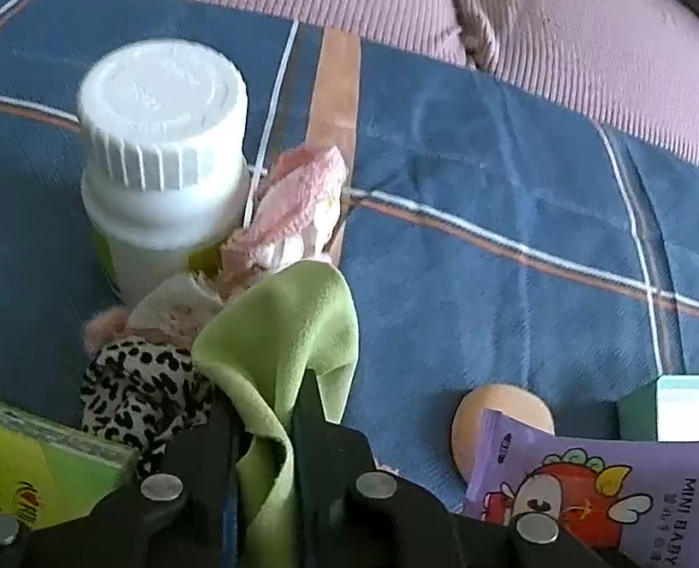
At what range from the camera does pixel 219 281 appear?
169 millimetres

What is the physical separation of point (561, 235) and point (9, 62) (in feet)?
1.095

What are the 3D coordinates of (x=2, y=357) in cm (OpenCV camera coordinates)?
(-13.2, 3.1, 17.0)

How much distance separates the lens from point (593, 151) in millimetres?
337

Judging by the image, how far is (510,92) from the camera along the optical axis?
13.55 inches

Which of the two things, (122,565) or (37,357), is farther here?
(37,357)

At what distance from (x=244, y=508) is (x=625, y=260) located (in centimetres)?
27.9

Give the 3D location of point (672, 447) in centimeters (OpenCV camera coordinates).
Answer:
(9.0, 4.5, 12.0)

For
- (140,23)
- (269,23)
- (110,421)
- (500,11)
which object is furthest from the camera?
(500,11)

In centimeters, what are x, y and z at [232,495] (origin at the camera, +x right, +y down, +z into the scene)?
(-1.8, 3.5, 8.1)

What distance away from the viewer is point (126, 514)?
0.228 ft

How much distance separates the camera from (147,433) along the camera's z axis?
5.89 inches

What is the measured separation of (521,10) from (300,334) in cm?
48.3

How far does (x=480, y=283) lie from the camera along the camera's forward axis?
24.9cm

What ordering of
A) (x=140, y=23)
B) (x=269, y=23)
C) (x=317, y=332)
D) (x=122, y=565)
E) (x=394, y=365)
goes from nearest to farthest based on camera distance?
(x=122, y=565)
(x=317, y=332)
(x=394, y=365)
(x=140, y=23)
(x=269, y=23)

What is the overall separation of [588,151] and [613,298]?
11.9 centimetres

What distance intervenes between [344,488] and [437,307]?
158 mm

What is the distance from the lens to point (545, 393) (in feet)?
0.760

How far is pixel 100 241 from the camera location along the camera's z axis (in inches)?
6.62

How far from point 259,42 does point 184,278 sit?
0.201m

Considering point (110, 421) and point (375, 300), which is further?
point (375, 300)

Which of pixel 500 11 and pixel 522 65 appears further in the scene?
pixel 500 11

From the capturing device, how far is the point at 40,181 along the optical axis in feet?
0.683
